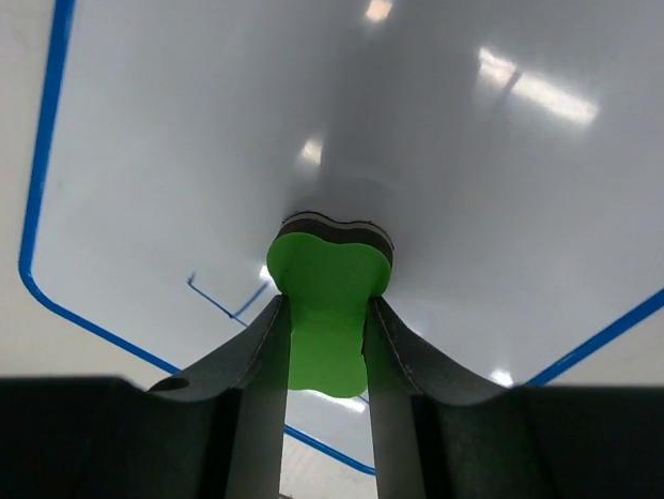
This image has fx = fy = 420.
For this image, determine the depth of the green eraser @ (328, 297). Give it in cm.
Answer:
14.1cm
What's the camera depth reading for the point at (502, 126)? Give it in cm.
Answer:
12.2cm
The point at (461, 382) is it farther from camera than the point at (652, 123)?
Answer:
Nope
